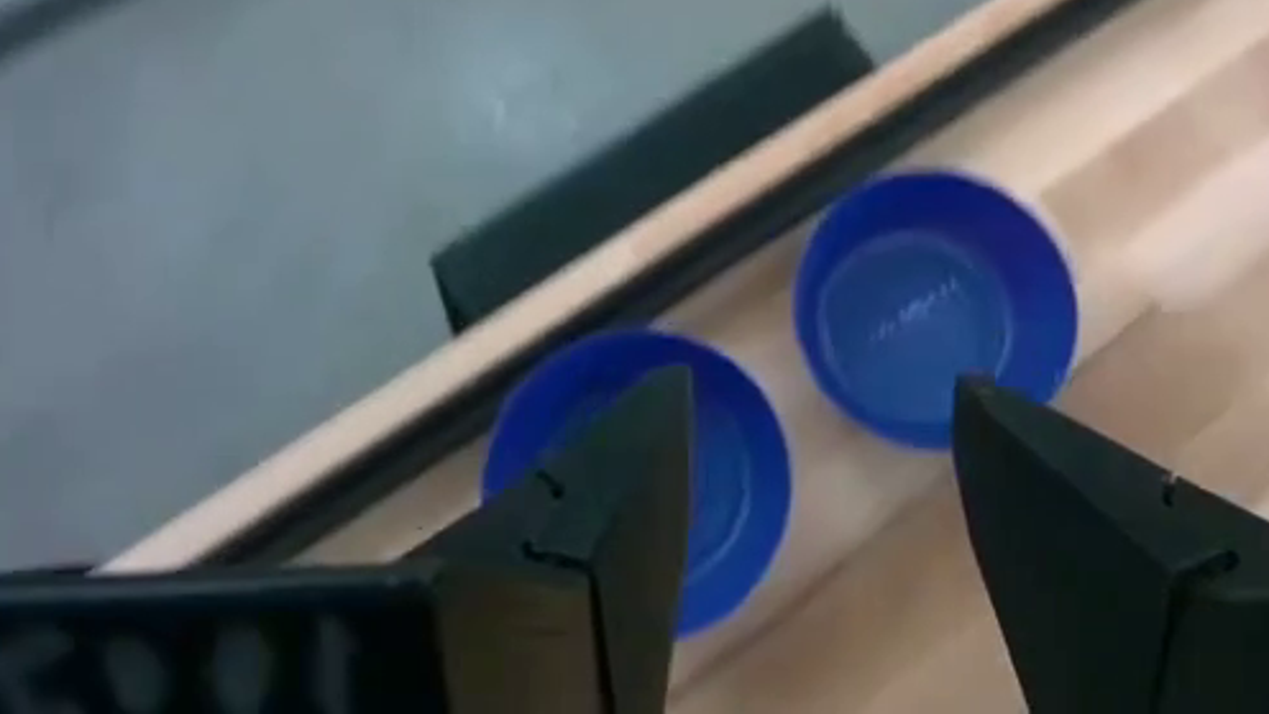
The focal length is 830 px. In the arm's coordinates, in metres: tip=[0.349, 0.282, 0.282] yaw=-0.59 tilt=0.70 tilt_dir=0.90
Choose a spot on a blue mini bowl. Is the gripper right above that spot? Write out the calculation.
Blue mini bowl: at (935, 282)
Where the gripper would land: (745, 516)
Offset right in the picture ≈ 0.088 m
Offset up in the picture ≈ 0.104 m
Picture right, in the arm's axes = (cos(yaw), sin(yaw)) = (cos(-0.59), sin(-0.59)) = (0.831, -0.556)
Picture up, in the arm's axes = (-sin(yaw), cos(yaw)) = (0.556, 0.831)
Move = offset right × picture right + offset up × picture up = 0.088 × (0.831, -0.556) + 0.104 × (0.556, 0.831) = (0.131, 0.037) m
Goal = tip + move = (0.349, 0.282) + (0.131, 0.037) = (0.480, 0.319) m
Length of the move = √(0.131² + 0.037²) = 0.136 m
Lined up (within 0.02 m)? 0.136 ≥ 0.02, so no
